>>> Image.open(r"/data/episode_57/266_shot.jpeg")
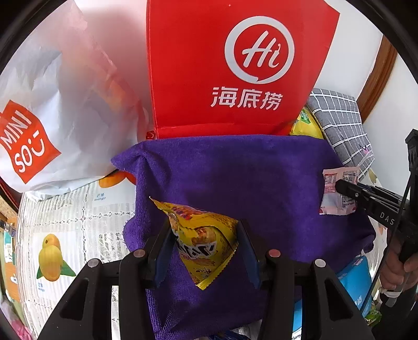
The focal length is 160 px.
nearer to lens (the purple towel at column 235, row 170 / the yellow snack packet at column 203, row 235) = The yellow snack packet.
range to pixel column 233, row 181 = 205 millimetres.
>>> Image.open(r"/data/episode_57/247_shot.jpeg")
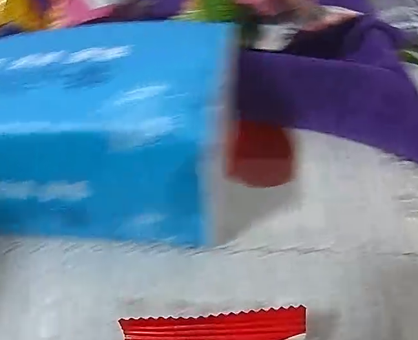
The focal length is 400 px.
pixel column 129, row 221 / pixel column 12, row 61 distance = 91 millimetres.
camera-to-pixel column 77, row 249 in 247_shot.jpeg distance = 156 millimetres.
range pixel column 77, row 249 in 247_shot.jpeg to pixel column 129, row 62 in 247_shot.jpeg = 78 millimetres.
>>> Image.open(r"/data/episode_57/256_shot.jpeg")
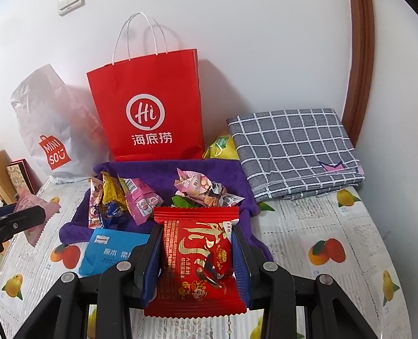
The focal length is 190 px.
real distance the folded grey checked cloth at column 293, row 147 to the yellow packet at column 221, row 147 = 175 millimetres.
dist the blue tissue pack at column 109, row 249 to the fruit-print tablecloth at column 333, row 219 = 406 millimetres.
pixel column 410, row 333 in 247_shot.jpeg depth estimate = 126 millimetres.
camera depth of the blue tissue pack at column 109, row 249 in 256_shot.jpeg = 225 millimetres.
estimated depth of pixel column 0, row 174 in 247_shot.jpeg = 138 millimetres.
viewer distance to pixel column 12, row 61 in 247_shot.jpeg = 158 millimetres.
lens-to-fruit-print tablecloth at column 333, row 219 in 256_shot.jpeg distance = 321 millimetres.
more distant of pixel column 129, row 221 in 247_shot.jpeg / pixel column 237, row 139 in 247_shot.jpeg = Pixel column 237, row 139 in 247_shot.jpeg.
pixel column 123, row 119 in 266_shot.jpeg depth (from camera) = 158 millimetres.
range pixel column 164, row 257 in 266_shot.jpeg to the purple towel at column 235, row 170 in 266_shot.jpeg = 158 millimetres.
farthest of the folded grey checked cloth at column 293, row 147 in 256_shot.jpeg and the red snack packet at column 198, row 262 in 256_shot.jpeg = The folded grey checked cloth.
